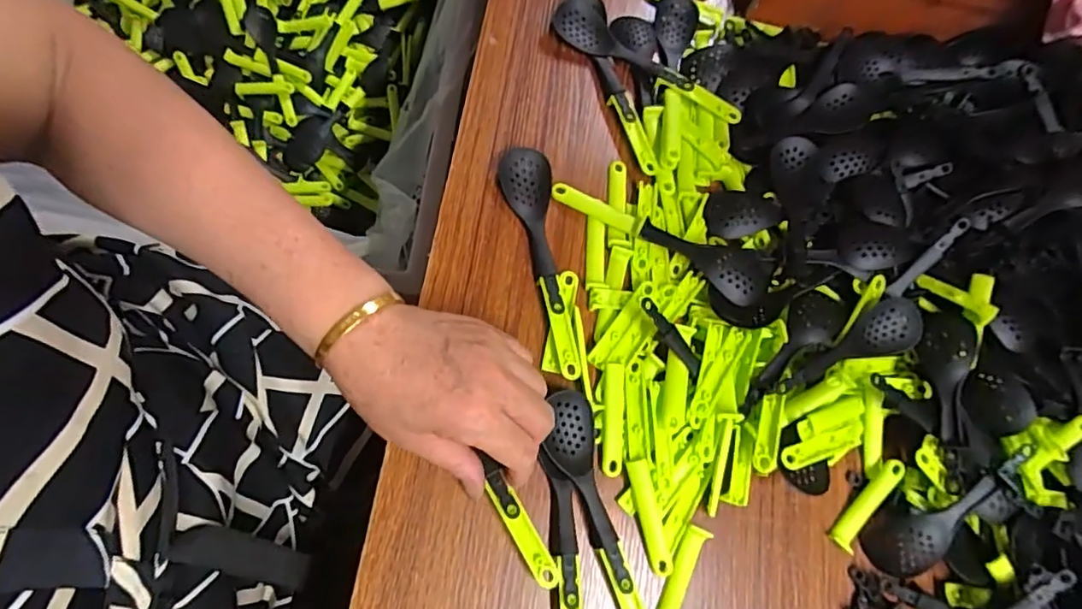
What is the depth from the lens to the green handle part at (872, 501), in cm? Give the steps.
Edge pixels: (897, 459), (839, 547)
Physical size across the view ≈ 7.6 cm
Apparent size = √((897 - 839)² + (547 - 459)²) = 105 px
Focal length ≈ 560 px
Distance = focal length × physical size / apparent size = 560 × 7.6 / 105 = 40.5 cm
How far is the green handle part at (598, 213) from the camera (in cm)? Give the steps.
Edge pixels: (552, 189), (640, 229)
Physical size across the view ≈ 7.5 cm
Apparent size = √((640 - 552)² + (229 - 189)²) = 97 px
Distance = focal length × physical size / apparent size = 560 × 7.5 / 97 = 43.3 cm
